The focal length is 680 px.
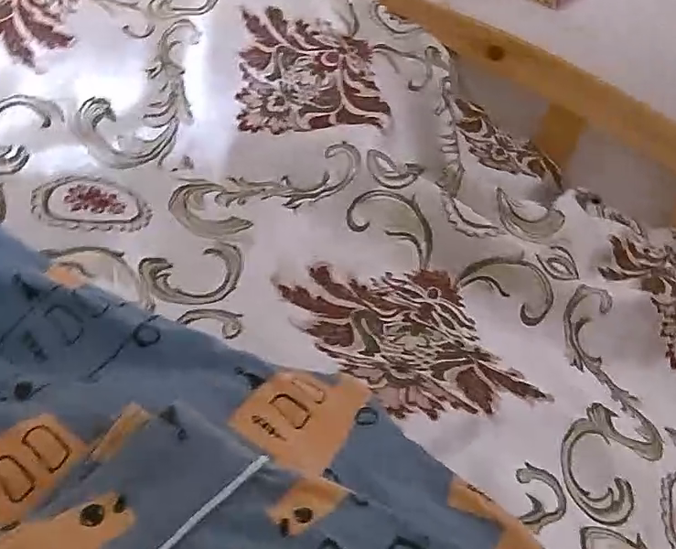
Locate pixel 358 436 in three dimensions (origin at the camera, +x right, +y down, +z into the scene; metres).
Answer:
(0.009, 0.067, 0.277)

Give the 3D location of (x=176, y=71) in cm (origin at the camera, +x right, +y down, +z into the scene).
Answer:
(-11.9, -16.1, 50.6)

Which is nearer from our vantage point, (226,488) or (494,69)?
(226,488)

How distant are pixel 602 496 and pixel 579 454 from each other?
0.03 m

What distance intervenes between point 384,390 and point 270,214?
0.19m

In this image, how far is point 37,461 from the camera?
199 millimetres

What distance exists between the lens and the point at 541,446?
348 mm

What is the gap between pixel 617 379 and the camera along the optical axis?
1.580 feet

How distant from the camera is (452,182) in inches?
22.80

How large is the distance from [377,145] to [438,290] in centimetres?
14.6

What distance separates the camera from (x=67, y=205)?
364 mm

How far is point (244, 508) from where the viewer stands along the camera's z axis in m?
0.21

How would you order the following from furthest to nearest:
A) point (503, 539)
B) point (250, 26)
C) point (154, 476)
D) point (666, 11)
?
point (666, 11) → point (250, 26) → point (503, 539) → point (154, 476)

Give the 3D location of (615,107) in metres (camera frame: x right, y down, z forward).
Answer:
(0.332, -0.212, 0.761)

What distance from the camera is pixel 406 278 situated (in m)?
0.49

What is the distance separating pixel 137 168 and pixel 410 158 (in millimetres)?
257

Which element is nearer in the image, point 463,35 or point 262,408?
point 262,408

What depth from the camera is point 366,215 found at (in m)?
0.52

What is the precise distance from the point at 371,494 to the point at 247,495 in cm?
5.8

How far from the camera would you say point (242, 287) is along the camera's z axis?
1.260 feet

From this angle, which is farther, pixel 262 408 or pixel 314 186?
pixel 314 186

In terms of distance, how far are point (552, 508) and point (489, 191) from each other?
325 mm

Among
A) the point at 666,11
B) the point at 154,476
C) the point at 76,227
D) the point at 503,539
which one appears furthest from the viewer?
the point at 666,11
